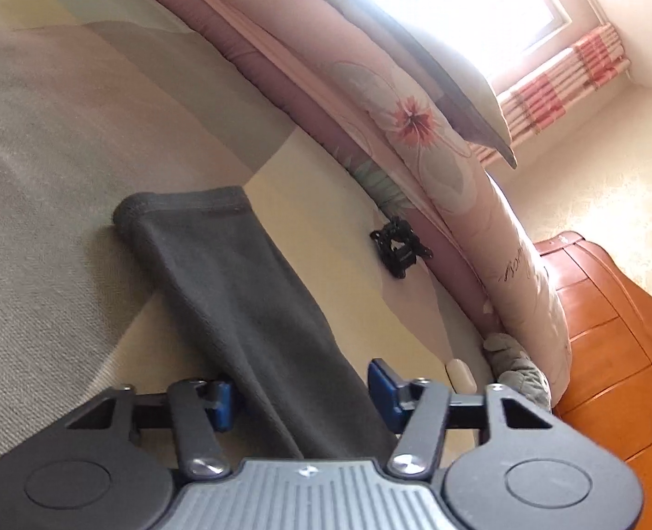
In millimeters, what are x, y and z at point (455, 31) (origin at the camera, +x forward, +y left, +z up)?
(1807, -888, 1580)

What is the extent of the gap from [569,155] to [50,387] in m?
2.60

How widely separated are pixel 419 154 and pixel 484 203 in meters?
0.15

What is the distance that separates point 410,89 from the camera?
467 millimetres

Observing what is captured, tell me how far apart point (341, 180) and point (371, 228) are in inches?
3.45

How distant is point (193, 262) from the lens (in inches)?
5.86

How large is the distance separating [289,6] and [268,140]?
25.4cm

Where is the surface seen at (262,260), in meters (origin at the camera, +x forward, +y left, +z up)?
(0.193, 0.036, 0.003)

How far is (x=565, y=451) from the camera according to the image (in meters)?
0.05

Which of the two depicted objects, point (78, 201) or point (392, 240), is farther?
point (392, 240)

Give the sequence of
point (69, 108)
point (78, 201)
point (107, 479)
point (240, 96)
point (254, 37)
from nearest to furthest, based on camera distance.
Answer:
point (107, 479), point (78, 201), point (69, 108), point (240, 96), point (254, 37)

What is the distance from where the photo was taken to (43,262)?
102 mm

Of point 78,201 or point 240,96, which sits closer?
point 78,201

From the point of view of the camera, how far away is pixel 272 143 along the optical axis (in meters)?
0.38

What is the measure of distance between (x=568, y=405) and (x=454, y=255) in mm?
758

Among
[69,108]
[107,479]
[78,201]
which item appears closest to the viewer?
[107,479]

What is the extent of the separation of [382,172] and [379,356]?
1.199 ft

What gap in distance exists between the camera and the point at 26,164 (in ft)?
0.37

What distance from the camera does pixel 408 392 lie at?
0.353ft

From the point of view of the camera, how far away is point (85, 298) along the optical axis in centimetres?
11.1

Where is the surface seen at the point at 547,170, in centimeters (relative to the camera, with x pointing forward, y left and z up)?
(193.6, -150.9, 66.0)

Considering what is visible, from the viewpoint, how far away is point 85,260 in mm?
120

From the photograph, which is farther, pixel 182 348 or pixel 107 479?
pixel 182 348
